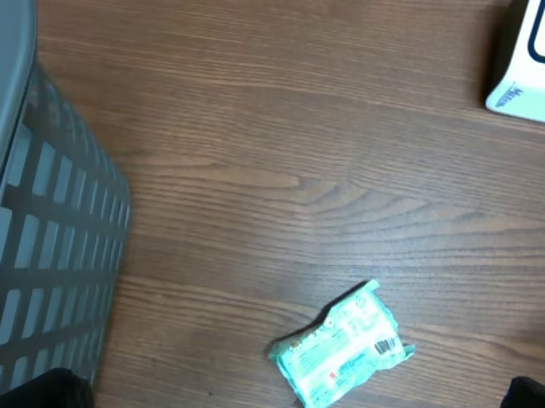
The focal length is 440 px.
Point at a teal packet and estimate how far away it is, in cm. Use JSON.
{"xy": [327, 359], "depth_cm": 38.3}
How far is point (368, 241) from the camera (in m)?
0.424
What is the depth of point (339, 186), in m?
0.428
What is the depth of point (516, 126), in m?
0.442
